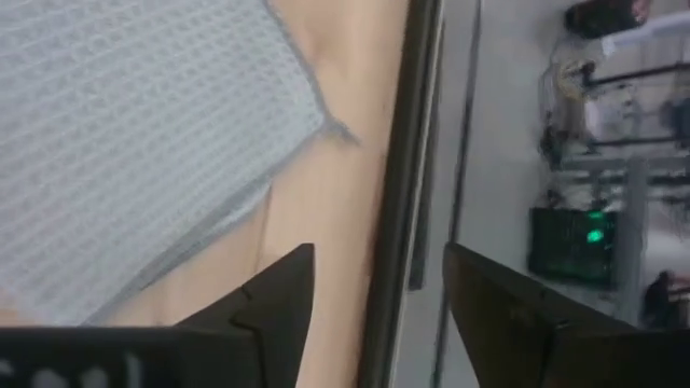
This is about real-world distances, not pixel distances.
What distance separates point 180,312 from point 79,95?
11.4 cm

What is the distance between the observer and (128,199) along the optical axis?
16.7 centimetres

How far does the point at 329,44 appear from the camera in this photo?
239mm

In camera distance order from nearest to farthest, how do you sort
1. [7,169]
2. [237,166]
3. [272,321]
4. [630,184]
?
1. [272,321]
2. [7,169]
3. [237,166]
4. [630,184]

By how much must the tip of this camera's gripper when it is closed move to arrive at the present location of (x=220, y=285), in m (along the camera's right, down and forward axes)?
(-0.082, 0.032, 0.088)

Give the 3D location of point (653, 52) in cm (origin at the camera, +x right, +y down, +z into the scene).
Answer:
(263.0, -123.5, 297.4)

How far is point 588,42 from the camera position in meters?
2.863

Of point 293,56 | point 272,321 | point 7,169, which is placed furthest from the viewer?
point 293,56

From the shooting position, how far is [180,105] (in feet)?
0.590

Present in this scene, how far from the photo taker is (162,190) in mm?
176

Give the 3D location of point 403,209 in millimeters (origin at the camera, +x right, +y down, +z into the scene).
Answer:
(44, 10, 270)

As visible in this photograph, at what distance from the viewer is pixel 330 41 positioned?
0.239 metres

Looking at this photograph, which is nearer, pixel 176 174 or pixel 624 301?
pixel 176 174

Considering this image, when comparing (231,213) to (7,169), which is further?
(231,213)

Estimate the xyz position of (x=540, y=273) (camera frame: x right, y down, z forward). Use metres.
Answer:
(1.280, 0.508, 2.298)

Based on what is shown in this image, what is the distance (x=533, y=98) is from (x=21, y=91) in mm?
2701

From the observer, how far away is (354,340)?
26.3 centimetres

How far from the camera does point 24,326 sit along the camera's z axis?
0.481ft

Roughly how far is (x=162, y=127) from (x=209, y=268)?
79 millimetres

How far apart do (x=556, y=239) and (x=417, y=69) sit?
238.3 centimetres

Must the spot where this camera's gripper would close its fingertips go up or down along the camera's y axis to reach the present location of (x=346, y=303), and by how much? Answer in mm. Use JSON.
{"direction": "down", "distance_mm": 60}

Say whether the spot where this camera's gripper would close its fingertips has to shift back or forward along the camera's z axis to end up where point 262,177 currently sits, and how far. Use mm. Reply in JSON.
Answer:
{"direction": "forward", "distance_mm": 102}

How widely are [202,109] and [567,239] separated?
2521mm

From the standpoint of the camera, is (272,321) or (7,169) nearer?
(272,321)

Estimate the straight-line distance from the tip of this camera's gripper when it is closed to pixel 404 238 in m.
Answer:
0.166

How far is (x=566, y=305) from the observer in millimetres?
66

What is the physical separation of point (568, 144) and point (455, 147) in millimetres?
1386
